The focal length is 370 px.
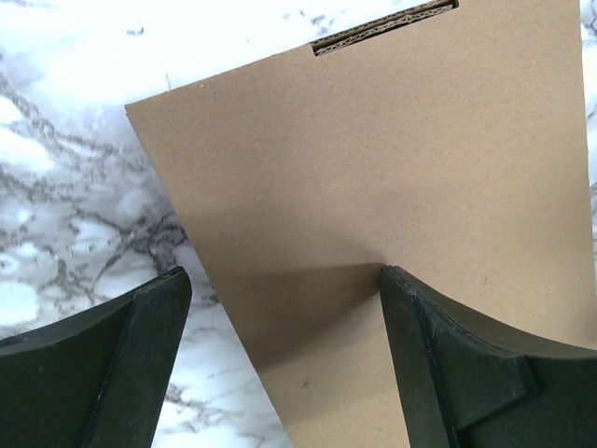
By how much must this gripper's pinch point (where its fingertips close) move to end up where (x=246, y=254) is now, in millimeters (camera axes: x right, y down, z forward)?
(-13, -9, -13)

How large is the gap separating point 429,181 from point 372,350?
77 mm

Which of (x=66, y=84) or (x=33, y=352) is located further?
(x=66, y=84)

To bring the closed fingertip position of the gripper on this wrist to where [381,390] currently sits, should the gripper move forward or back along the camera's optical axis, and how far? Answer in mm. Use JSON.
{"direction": "forward", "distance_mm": 21}

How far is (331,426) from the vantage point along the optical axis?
0.171 m

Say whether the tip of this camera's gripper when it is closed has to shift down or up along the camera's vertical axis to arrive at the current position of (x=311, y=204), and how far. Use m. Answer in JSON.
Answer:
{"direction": "up", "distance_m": 0.027}

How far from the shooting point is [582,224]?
175 millimetres

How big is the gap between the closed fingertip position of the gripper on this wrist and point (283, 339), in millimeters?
27

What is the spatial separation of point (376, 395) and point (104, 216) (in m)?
0.149

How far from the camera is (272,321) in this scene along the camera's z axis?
0.484 ft

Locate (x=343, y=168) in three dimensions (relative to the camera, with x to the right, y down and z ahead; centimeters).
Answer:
(1.5, -2.2, 13.5)

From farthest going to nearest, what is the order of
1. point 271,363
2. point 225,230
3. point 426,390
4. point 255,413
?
point 255,413, point 271,363, point 225,230, point 426,390

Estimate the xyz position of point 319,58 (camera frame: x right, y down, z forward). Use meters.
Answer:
(0.006, -0.057, 0.122)

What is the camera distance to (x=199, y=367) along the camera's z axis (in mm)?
196

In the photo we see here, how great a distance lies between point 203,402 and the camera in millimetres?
202

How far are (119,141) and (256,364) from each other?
113 millimetres

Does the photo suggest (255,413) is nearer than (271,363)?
No

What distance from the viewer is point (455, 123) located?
5.53 inches

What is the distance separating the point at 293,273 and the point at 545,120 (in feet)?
0.402

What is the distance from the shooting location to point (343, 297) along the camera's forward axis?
0.151 m

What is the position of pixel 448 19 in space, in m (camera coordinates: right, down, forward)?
(0.052, -0.074, 0.128)

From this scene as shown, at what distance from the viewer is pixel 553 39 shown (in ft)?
0.462

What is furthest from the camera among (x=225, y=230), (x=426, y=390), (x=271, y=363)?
(x=271, y=363)

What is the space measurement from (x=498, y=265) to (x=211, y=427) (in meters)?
0.176

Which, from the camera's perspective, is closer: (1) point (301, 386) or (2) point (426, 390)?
(2) point (426, 390)

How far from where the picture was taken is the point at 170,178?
122 millimetres

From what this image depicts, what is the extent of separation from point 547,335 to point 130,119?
218mm
